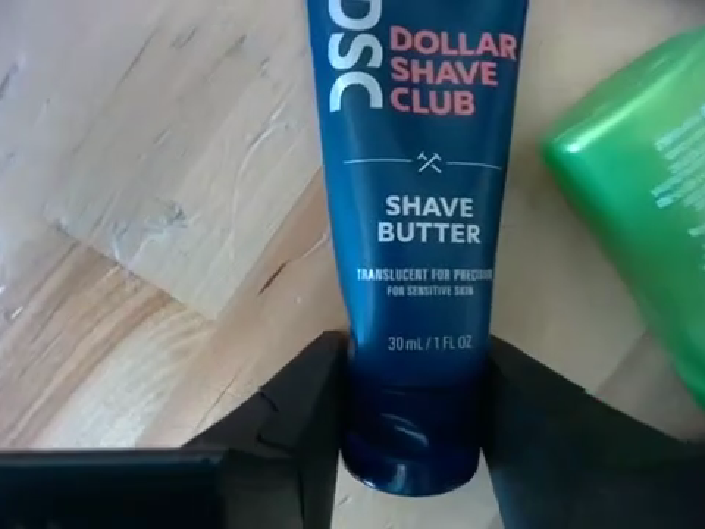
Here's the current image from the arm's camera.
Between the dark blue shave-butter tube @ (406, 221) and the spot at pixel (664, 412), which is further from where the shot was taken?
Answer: spot at pixel (664, 412)
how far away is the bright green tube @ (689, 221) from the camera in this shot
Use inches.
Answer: 3.2
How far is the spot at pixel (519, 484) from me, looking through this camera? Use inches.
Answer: 3.0
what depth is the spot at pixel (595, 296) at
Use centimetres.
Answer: 11.1
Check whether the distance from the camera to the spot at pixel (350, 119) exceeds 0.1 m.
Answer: No
